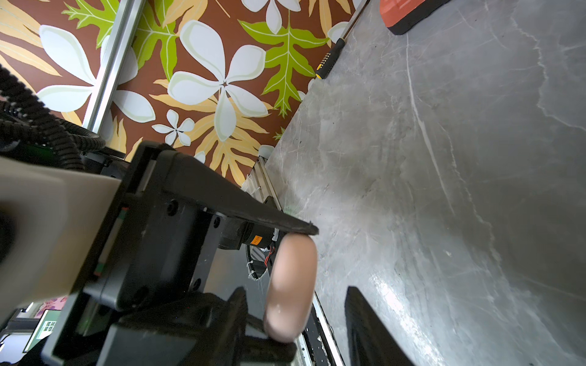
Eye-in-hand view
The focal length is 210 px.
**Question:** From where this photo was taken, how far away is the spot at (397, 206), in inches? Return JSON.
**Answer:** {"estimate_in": 10.1}

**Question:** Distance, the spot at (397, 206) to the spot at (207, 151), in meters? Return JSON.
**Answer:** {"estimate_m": 0.547}

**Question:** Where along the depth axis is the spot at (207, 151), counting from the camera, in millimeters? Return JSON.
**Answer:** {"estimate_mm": 625}

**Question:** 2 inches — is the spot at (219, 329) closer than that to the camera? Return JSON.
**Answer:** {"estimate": false}

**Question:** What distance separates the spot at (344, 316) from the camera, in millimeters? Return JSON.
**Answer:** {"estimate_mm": 264}

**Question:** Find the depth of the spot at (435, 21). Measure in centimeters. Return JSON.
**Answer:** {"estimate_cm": 30.5}

